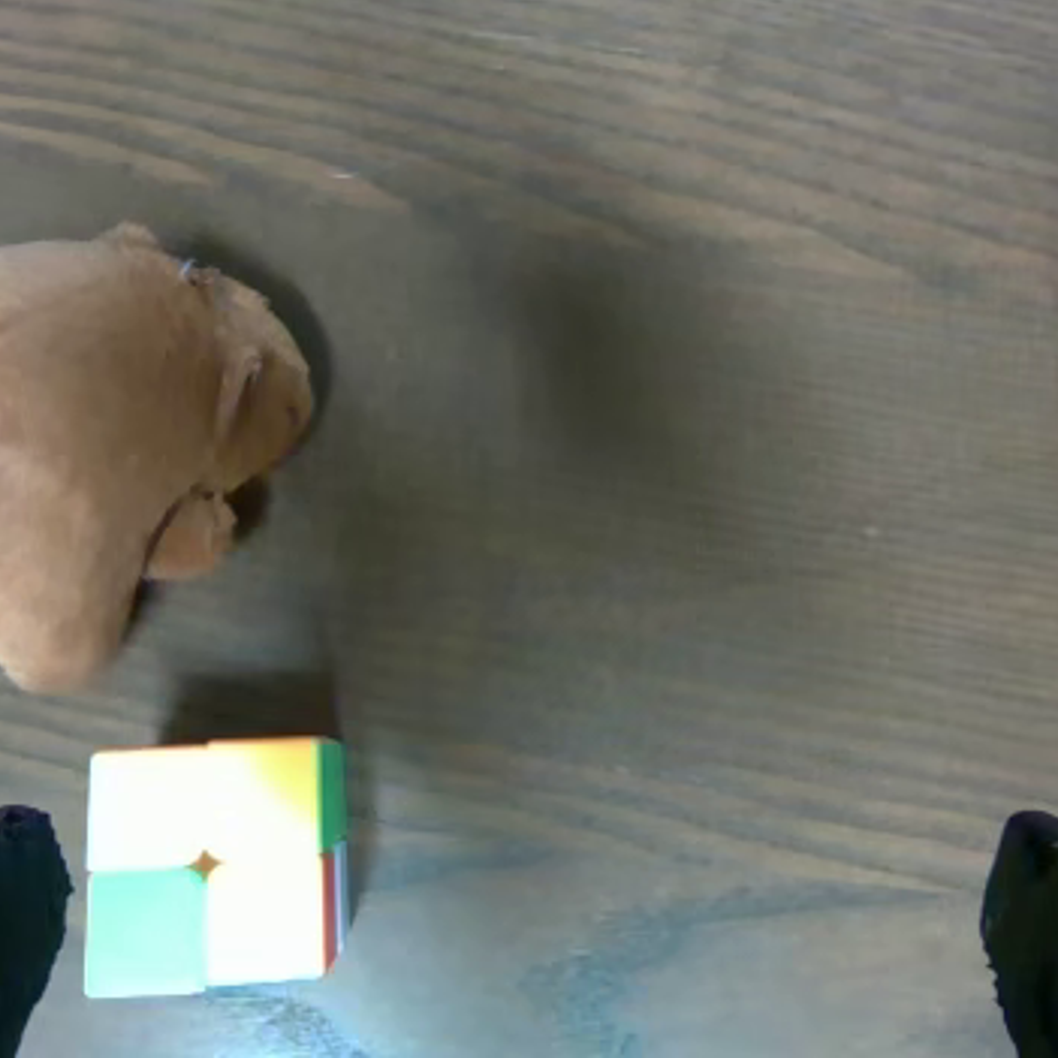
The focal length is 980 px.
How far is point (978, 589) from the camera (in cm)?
28.4
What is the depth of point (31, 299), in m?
0.198
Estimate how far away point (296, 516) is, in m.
0.276
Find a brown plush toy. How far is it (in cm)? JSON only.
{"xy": [25, 435], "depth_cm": 19.4}
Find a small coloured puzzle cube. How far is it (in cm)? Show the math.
Position in the image: (218, 851)
Edges: (215, 743), (215, 984)
Apparent size = 984 − 743 = 241 px
True size ≈ 4.8 cm
Distance = focal length × true size ÷ apparent size = 980 × 4.8 ÷ 241 = 19.5 cm
